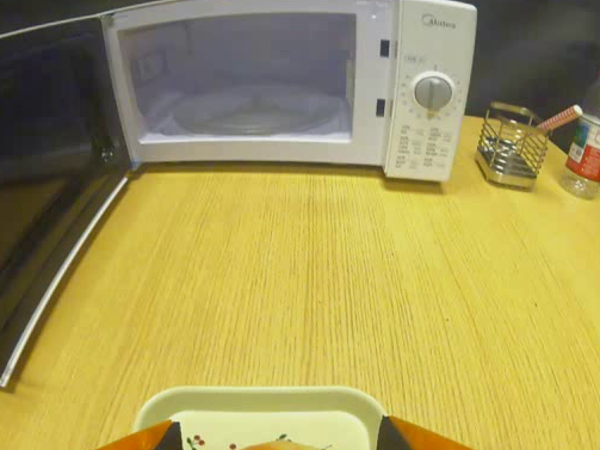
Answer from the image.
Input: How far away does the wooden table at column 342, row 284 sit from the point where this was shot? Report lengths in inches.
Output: Close to 12.1 inches.
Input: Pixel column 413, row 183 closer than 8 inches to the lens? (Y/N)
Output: N
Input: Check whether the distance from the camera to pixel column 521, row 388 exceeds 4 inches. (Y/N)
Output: Y
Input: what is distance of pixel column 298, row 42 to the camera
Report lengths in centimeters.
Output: The depth is 38.6 centimeters.
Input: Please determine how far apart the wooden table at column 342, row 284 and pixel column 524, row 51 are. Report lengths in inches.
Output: Best guess: 26.4 inches.
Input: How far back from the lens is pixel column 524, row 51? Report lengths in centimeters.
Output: Approximately 59.6 centimeters.
